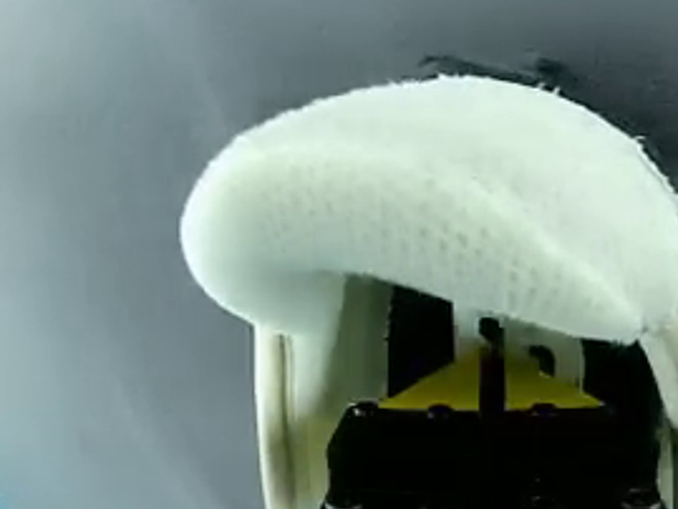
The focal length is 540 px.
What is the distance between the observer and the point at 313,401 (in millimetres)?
91

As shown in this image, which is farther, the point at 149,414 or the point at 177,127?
the point at 149,414

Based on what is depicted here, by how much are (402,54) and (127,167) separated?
13.5 centimetres

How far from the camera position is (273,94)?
0.589 ft

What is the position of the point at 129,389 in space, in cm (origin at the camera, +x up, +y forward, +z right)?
(-6.6, 23.7, -10.3)

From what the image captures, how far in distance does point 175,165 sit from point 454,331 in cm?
14.0

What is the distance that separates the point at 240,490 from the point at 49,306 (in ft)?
0.49

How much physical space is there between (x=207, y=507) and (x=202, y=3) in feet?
0.70

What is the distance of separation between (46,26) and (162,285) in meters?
0.18

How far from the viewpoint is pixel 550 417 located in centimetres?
8.2

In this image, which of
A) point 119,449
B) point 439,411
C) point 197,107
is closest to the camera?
point 439,411

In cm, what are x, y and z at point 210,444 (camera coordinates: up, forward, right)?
(-8.1, 21.3, -5.8)

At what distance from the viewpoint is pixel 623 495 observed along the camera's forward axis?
6.6cm

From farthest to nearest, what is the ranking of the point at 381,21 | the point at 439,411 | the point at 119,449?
the point at 119,449
the point at 381,21
the point at 439,411

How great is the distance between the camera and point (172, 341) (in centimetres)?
21.6

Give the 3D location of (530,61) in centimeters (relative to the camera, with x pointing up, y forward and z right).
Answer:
(5.4, 13.6, 5.3)

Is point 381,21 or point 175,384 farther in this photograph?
point 175,384

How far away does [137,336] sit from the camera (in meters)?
0.23

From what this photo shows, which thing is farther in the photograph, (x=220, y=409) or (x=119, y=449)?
(x=119, y=449)

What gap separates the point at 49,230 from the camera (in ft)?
0.86

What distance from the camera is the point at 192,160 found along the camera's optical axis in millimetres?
201

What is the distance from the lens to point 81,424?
268mm

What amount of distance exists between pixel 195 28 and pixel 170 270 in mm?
96
